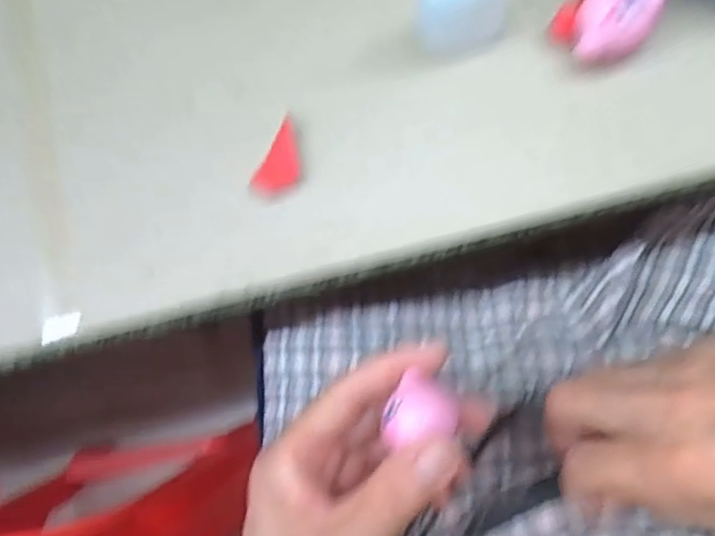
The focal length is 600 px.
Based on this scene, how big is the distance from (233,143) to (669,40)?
19.3 centimetres

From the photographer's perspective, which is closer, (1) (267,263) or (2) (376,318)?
(1) (267,263)

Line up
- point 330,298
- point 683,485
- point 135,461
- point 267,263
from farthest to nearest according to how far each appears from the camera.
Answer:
point 135,461
point 330,298
point 267,263
point 683,485

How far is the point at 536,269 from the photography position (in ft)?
1.304

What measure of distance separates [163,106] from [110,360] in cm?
87.8

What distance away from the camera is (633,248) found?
35.1cm

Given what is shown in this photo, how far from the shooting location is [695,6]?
0.822 ft

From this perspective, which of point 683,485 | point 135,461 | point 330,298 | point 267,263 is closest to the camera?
point 683,485

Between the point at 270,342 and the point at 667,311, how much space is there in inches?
9.63

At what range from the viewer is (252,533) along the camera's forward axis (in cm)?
22.8

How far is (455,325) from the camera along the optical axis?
37.8cm

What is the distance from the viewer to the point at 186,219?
269mm

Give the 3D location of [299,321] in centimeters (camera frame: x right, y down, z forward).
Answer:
(-3.5, 3.2, 35.9)

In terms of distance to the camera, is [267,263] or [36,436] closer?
[267,263]

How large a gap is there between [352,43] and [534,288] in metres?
0.203

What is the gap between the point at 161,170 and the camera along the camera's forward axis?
0.273m

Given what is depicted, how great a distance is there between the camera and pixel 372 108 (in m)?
0.266

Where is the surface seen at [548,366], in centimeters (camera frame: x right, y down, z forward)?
(10.9, 5.6, 34.1)

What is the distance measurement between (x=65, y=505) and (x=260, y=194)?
937 mm

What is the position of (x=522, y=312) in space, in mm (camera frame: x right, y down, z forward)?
(106, 28, 385)

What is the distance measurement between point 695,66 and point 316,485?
0.761ft

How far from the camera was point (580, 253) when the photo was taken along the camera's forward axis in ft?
1.302
